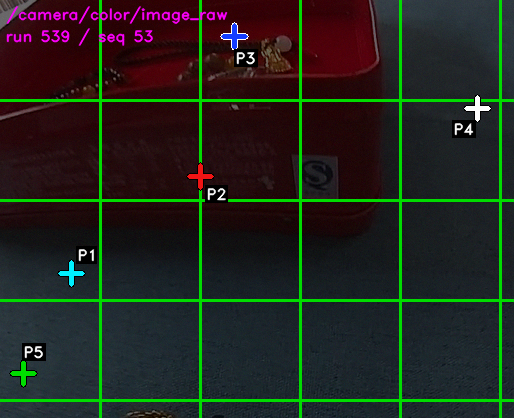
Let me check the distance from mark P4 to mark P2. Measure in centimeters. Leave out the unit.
16.1
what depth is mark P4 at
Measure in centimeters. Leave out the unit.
20.5
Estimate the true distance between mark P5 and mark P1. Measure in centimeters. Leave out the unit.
4.7
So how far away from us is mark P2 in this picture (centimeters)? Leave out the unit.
14.5
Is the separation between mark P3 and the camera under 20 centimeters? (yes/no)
no
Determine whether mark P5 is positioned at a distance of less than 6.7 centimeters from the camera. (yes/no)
no
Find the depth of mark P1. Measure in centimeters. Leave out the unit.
16.3
